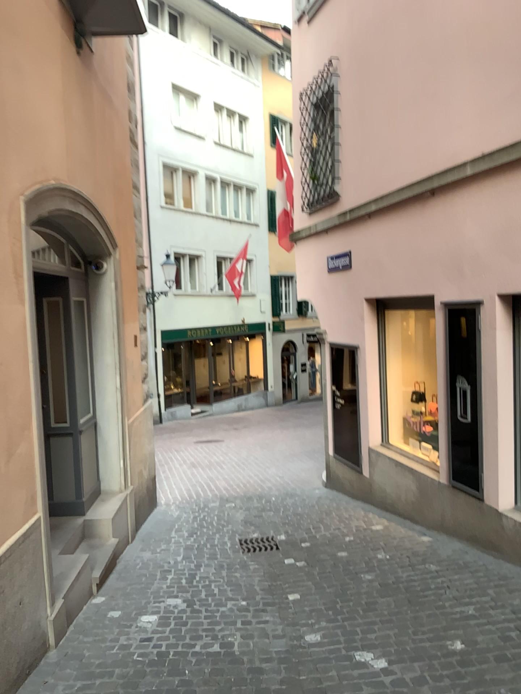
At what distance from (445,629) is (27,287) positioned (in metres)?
3.13

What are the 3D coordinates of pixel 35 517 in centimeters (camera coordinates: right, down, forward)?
(-125, 96, 322)

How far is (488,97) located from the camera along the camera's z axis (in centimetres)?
448

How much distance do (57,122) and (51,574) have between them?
9.86 feet

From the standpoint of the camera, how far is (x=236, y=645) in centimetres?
342

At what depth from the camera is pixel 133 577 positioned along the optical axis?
14.9 ft

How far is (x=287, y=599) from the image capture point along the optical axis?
13.4ft

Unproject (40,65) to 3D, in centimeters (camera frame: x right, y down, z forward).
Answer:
(-142, -180, 373)

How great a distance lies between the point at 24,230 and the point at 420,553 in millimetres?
3910

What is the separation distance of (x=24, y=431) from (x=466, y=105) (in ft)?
13.4

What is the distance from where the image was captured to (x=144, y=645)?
135 inches

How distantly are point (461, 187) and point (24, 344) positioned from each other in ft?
11.8

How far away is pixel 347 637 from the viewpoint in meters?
3.47

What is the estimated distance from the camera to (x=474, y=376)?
4793 mm

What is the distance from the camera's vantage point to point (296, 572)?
461 cm

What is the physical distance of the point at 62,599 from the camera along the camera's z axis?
3.73 m

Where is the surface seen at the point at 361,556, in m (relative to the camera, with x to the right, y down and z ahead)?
(0.84, 1.78, 4.89)
